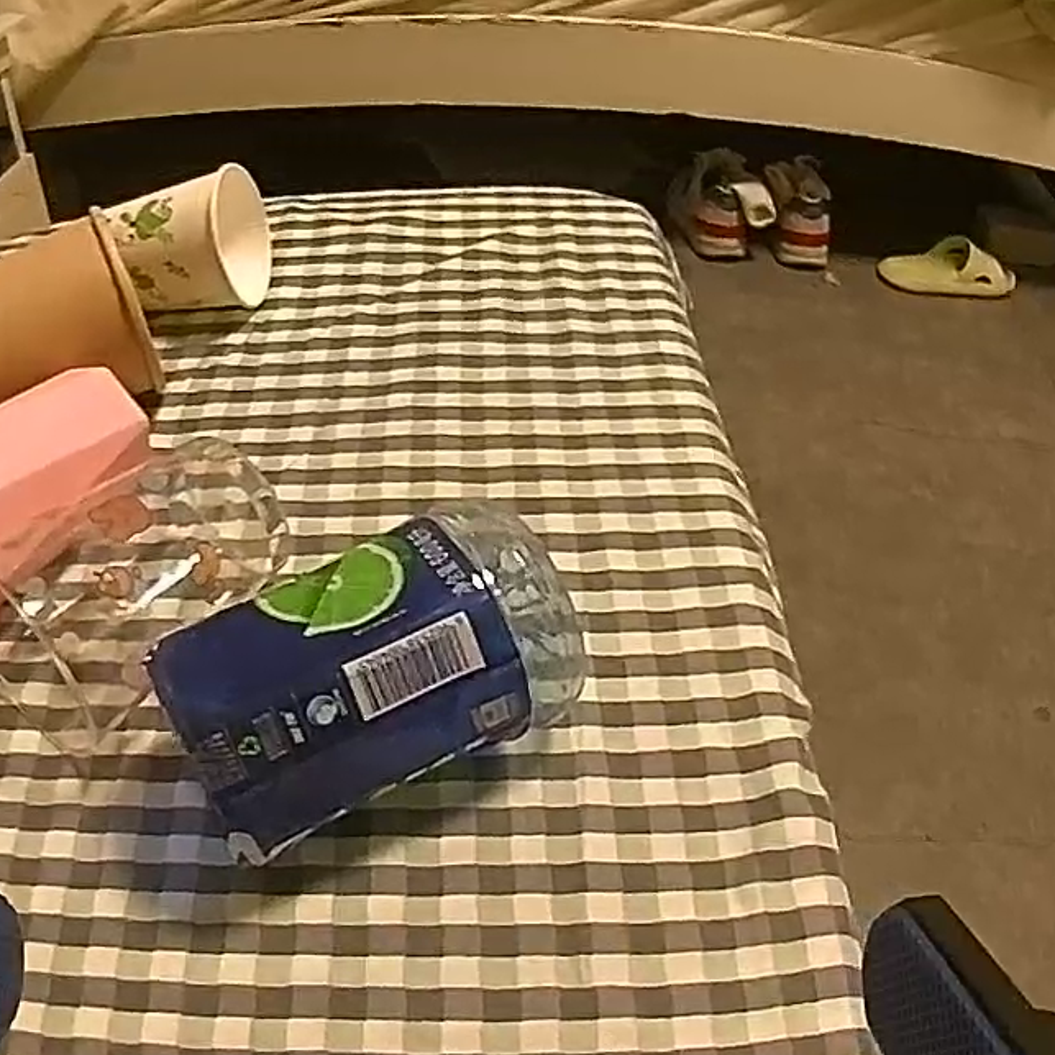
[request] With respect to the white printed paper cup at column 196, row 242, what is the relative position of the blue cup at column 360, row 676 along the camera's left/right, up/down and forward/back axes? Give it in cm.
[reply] right 9.2, down 18.2 and back 17.6
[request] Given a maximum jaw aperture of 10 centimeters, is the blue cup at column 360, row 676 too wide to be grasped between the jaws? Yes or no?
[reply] no
